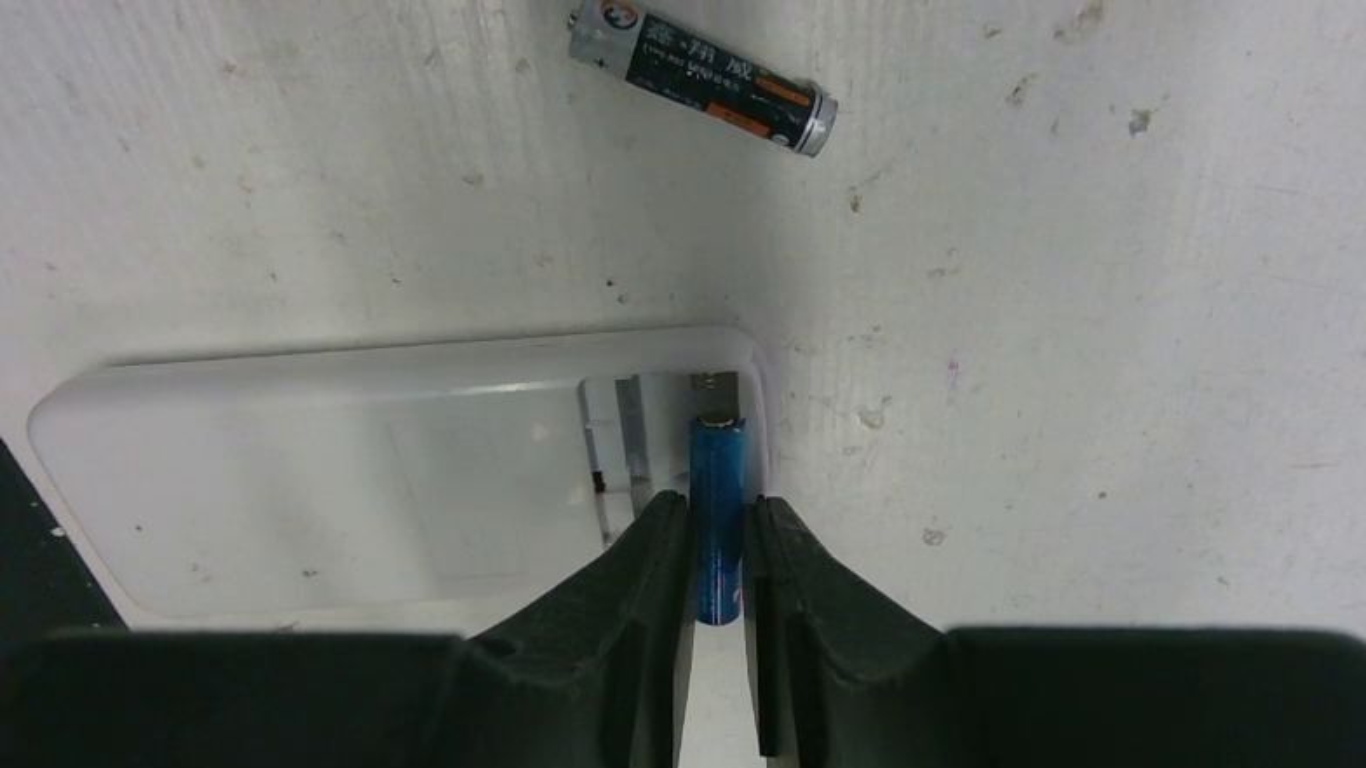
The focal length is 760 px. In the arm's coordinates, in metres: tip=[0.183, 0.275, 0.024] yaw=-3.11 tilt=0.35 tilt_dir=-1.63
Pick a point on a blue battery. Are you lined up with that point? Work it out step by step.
Blue battery: at (715, 431)
Going straight down, the gripper lands at: (718, 509)
Gap right in the picture ≈ 0.000 m
Gap up in the picture ≈ 0.021 m
Picture right, in the arm's axes = (cos(yaw), sin(yaw)) = (cos(-3.11), sin(-3.11)) = (-1.000, -0.032)
Picture up, in the arm's axes = (-sin(yaw), cos(yaw)) = (0.032, -1.000)
Move = gap right × picture right + gap up × picture up = 0.000 × (-1.000, -0.032) + 0.021 × (0.032, -1.000) = (0.001, -0.021) m
New position = tip + move = (0.183, 0.275) + (0.001, -0.021) = (0.184, 0.254) m
Length of the move = √(0.001² + (-0.021)²) = 0.021 m
Lined up (within 0.02 m)? 0.021 ≥ 0.02, so no
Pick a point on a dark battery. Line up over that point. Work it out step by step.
Dark battery: at (628, 42)
Going straight down, the gripper lands at: (718, 509)
Gap right in the picture ≈ -0.012 m
Gap up in the picture ≈ 0.082 m
Picture right, in the arm's axes = (cos(yaw), sin(yaw)) = (cos(-3.11), sin(-3.11)) = (-1.000, -0.032)
Picture up, in the arm's axes = (-sin(yaw), cos(yaw)) = (0.032, -1.000)
Move = gap right × picture right + gap up × picture up = -0.012 × (-1.000, -0.032) + 0.082 × (0.032, -1.000) = (0.015, -0.082) m
New position = tip + move = (0.183, 0.275) + (0.015, -0.082) = (0.198, 0.193) m
Length of the move = √(0.015² + (-0.082)²) = 0.083 m
Lined up already (within 0.02 m)? 0.083 ≥ 0.02, so no
